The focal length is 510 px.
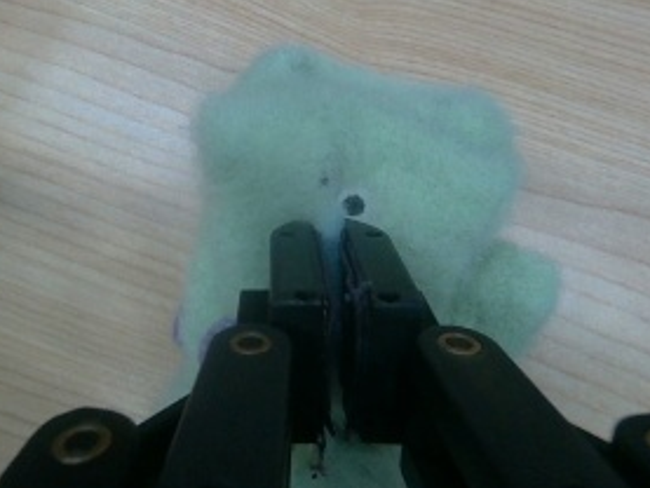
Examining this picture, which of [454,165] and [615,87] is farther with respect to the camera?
[615,87]

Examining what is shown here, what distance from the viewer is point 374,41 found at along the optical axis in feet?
0.55

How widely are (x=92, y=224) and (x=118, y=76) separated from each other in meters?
0.05

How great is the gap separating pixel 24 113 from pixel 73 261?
0.170 ft

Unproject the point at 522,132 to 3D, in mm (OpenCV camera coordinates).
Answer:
(60, -34, 162)

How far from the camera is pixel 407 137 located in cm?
9.4

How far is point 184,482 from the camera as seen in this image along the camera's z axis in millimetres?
42

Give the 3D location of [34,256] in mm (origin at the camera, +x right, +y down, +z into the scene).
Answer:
(-84, 4, 139)

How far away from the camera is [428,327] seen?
6.9 cm

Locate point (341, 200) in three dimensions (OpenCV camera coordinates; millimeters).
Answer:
(3, -8, 92)

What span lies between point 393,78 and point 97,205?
9.9 centimetres

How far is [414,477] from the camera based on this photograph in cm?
7.0

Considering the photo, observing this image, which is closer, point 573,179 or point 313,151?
point 313,151

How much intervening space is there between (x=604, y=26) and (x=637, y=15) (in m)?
0.01

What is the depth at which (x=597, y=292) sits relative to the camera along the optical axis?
5.94 inches

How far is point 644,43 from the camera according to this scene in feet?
0.57

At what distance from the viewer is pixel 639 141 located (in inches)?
6.47

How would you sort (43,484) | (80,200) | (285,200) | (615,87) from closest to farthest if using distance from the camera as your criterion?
(43,484) < (285,200) < (80,200) < (615,87)

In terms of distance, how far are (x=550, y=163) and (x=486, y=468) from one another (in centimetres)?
13.0

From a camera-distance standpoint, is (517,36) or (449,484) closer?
(449,484)

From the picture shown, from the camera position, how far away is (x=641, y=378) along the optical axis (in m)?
0.15

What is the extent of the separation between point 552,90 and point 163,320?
138 millimetres

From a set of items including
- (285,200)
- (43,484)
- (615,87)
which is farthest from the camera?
(615,87)
